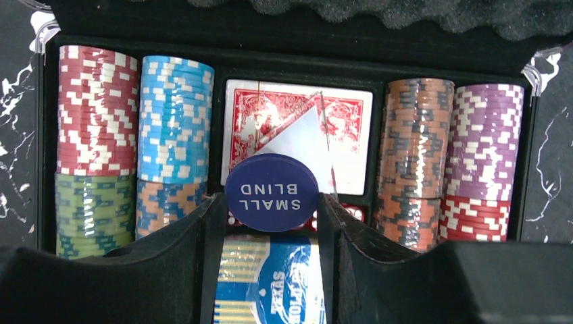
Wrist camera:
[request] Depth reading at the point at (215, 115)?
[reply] 176 millimeters.
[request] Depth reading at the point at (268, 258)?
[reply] 181 millimeters.
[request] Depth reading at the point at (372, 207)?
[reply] 186 millimeters.
